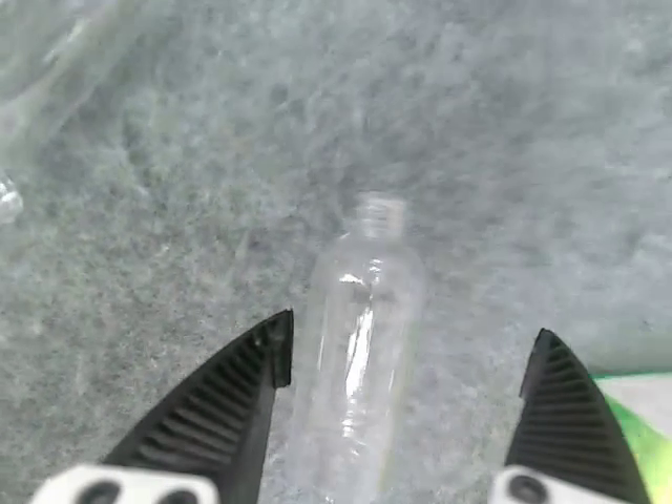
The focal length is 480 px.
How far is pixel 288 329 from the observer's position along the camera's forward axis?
4.96 inches

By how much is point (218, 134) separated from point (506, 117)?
11.5cm

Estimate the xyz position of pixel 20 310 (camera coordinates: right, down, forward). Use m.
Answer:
(-0.109, 0.021, 0.168)

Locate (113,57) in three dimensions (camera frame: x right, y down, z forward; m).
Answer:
(-0.071, -0.063, 0.156)

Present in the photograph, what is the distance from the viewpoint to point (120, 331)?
17.7 centimetres

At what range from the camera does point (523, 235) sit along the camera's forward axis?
20.9cm

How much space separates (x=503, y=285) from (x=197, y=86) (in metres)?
0.150

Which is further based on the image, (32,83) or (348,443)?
(348,443)

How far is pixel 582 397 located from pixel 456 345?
0.385ft

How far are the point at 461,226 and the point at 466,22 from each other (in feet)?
0.259

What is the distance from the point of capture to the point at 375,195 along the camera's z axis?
0.619ft

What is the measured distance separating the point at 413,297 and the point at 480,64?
97 millimetres

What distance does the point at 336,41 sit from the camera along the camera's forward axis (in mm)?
172

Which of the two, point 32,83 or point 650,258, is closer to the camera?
point 32,83

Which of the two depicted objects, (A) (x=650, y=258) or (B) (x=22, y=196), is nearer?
(B) (x=22, y=196)

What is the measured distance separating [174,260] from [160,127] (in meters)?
0.048

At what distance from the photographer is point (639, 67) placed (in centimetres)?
20.4

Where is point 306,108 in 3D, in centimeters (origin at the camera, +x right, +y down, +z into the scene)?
(-1.0, -5.2, 17.5)

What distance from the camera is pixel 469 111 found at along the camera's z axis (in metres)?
0.190

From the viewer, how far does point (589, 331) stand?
230 millimetres

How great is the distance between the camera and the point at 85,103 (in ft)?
0.517
